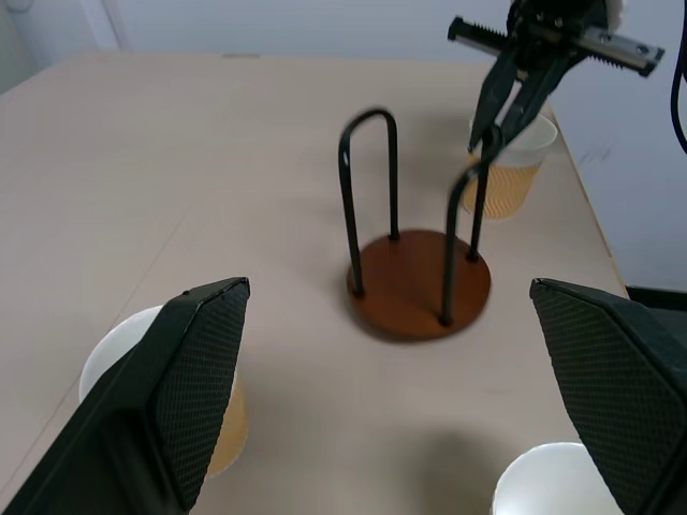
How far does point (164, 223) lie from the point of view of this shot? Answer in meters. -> 0.403 meters
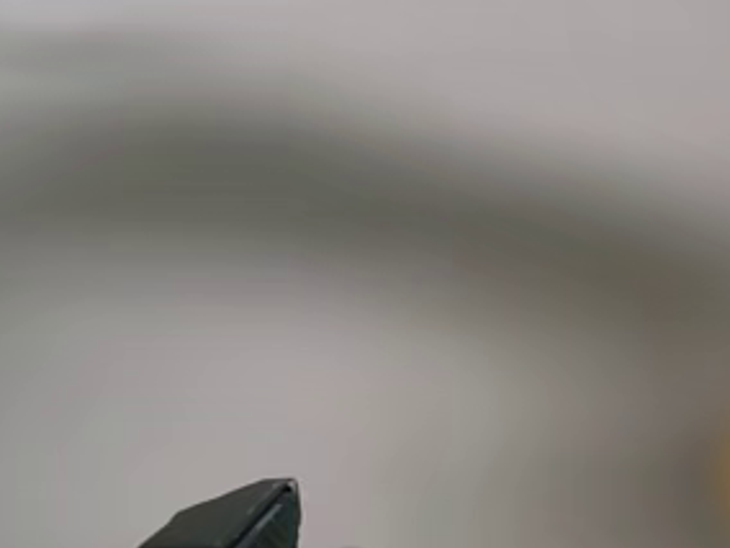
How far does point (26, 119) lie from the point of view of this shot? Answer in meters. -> 0.370 meters
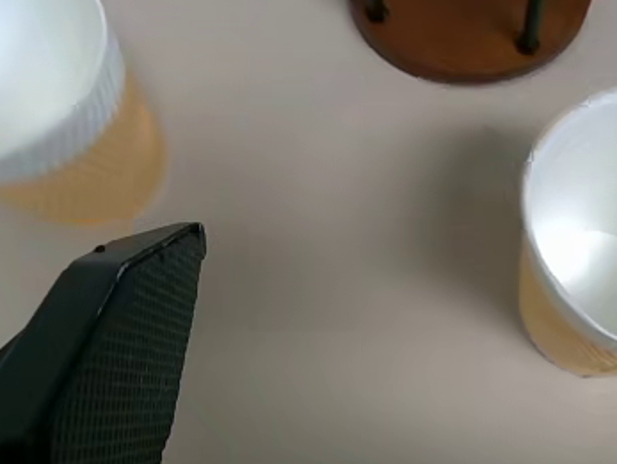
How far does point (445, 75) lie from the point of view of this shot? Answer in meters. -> 0.277 meters
